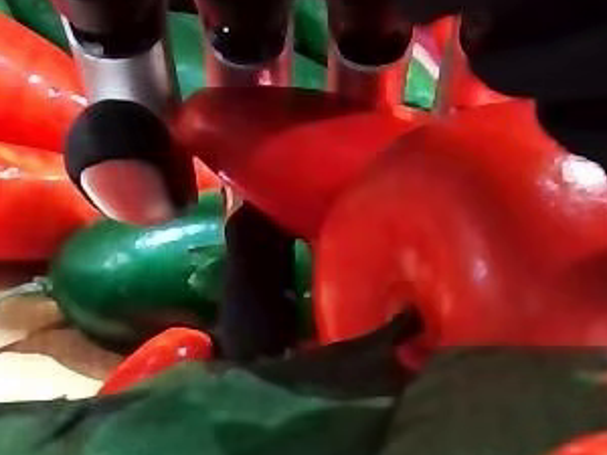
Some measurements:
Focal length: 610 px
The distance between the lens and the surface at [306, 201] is 123 millimetres.
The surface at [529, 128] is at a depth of 94 millimetres.
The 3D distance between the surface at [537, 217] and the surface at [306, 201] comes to 50 millimetres.
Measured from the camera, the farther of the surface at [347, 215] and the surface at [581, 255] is the surface at [347, 215].
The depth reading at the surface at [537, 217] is 85 millimetres.
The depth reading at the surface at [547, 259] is 82 millimetres.
